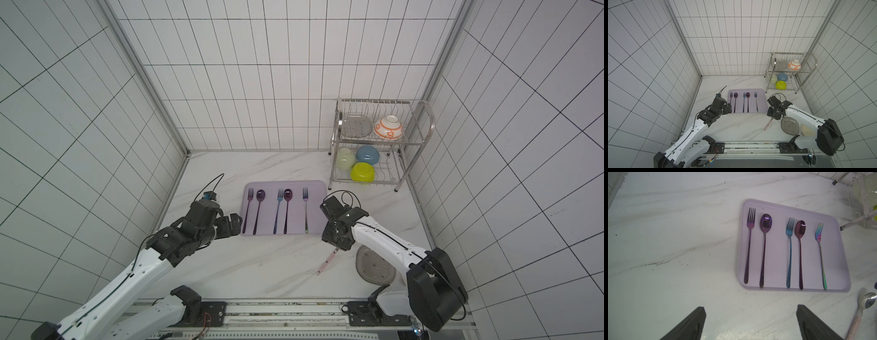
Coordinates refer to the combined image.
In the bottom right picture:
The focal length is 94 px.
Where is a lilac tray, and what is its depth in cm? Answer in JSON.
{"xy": [775, 259], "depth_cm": 28.7}
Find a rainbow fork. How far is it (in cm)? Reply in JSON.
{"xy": [821, 253], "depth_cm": 32.5}
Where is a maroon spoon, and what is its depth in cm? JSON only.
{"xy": [800, 228], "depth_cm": 31.1}
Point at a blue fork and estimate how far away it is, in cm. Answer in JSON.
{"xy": [789, 230], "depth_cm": 31.8}
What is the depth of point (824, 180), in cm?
43.1
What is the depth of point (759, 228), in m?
0.30
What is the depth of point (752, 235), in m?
0.29
